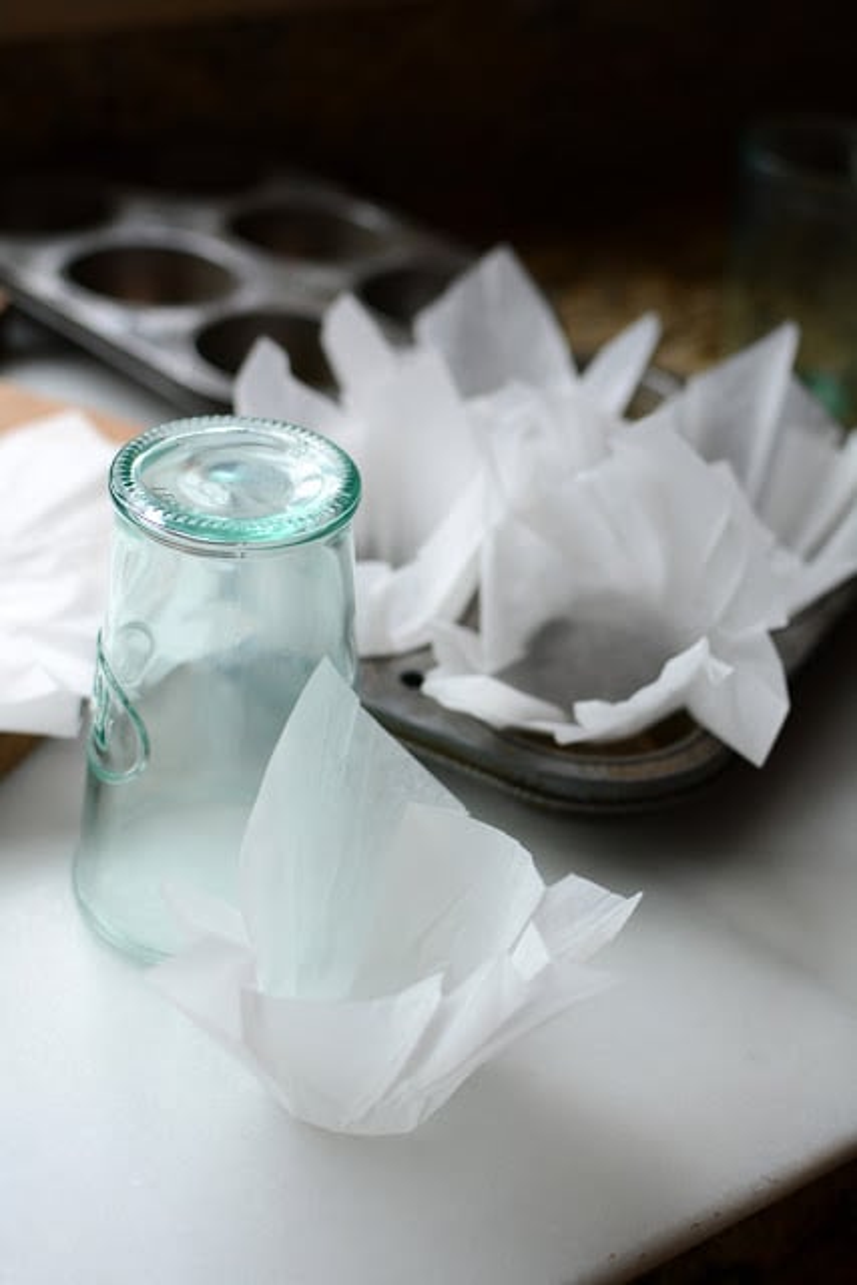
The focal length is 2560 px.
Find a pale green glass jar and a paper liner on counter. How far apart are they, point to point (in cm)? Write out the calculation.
Pale green glass jar: pixel (203, 653), depth ≈ 57.0 cm
Paper liner on counter: pixel (380, 932), depth ≈ 55.6 cm
Difference across the image ≈ 7.2 cm
Depth difference = 57.0 − 55.6 = 1.4 cm
Distance = √(difference across the image² + depth difference²) = √(7.2² + 1.4²) = 7.3 cm
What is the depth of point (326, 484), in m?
0.548
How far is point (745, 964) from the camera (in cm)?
59.9
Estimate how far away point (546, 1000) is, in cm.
52.0
